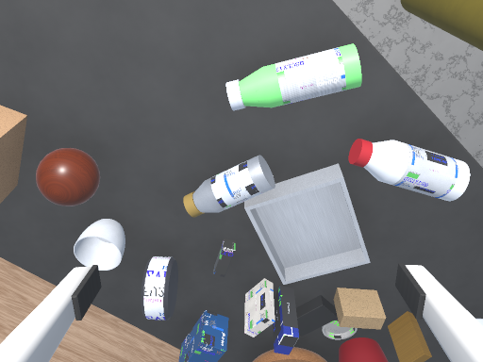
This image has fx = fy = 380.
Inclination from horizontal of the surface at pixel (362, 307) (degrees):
90
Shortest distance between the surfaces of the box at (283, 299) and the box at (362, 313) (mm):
66
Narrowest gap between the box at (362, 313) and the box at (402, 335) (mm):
62
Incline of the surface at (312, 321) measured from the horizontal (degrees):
0
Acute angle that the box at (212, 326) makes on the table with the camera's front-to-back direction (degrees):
25
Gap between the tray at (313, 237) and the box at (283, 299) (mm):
36
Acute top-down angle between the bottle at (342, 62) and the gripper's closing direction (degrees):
14
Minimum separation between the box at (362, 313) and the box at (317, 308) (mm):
9
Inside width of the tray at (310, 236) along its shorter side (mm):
113
